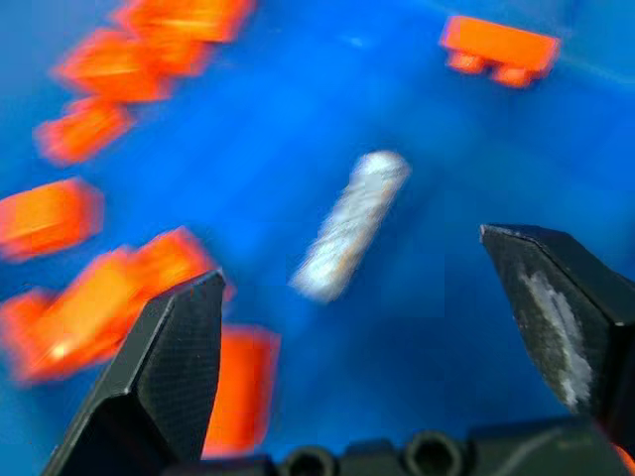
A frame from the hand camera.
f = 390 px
1. depth of the batteries at pixel (349, 226)
approx. 148 millimeters
2. depth of pixel (238, 169)
approx. 175 millimeters
3. depth of pixel (305, 348)
approx. 137 millimeters
4. depth of pixel (333, 136)
approx. 171 millimeters
5. depth of pixel (89, 365)
approx. 141 millimeters
6. depth of pixel (173, 147)
approx. 186 millimeters
7. Is pixel (193, 337) located more distant from the camera compared to pixel (180, 164)? Yes or no?
no
8. Measure the batteries at pixel (349, 226) to pixel (305, 348), straight line.
approx. 47 millimeters
